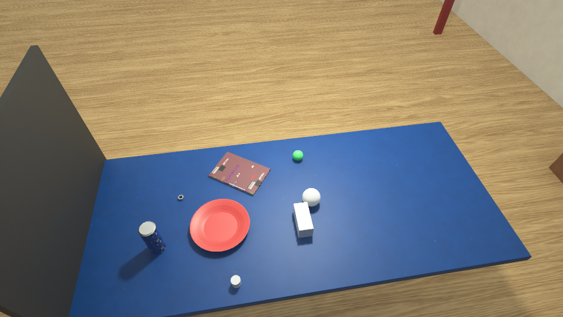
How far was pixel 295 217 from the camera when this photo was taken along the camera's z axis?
1198 millimetres

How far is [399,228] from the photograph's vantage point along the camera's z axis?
1192 mm

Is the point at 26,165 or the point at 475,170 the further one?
the point at 475,170

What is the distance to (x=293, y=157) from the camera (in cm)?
137.5

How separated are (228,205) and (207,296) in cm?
32.0

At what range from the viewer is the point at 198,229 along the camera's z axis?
3.849ft

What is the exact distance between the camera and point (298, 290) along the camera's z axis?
105.1 centimetres

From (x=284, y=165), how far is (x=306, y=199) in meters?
0.219

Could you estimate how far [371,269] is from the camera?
1.095 meters

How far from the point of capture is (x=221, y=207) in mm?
1233

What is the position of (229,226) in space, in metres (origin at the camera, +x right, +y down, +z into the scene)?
(-0.183, 0.240, 1.189)

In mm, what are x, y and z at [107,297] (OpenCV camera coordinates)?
(-533, 425, 1034)

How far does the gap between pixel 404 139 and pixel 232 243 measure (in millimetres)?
862

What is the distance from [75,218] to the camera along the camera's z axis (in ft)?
3.621

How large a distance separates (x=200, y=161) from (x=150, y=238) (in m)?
0.423

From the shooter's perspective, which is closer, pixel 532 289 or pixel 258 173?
pixel 258 173

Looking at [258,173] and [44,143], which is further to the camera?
[258,173]
